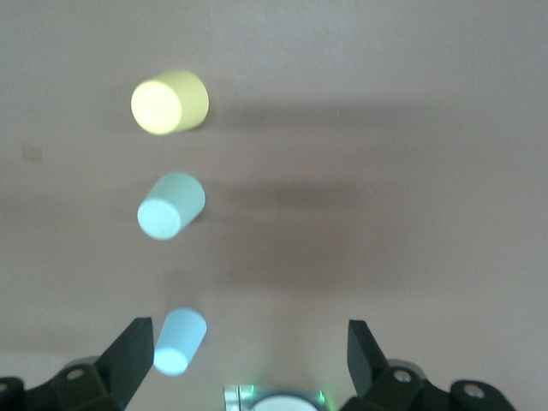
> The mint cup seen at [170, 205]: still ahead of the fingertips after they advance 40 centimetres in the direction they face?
no
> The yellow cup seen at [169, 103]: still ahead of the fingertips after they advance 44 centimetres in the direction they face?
no
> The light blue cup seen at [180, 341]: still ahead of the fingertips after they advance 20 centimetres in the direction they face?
yes
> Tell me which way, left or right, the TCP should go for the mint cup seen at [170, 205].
Compared with the jaws, the mint cup seen at [170, 205] is off to the left.
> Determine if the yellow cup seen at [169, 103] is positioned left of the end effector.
yes
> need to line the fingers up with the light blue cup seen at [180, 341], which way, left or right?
The light blue cup seen at [180, 341] lies to the gripper's left.
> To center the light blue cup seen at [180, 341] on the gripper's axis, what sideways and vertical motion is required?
To center the light blue cup seen at [180, 341] on the tool axis, the gripper moves 13.7 centimetres left and 19.2 centimetres down.
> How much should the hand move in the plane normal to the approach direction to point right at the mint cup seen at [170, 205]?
The alignment correction needed for the mint cup seen at [170, 205] in the gripper's frame is 11.7 centimetres left and 3.2 centimetres up.
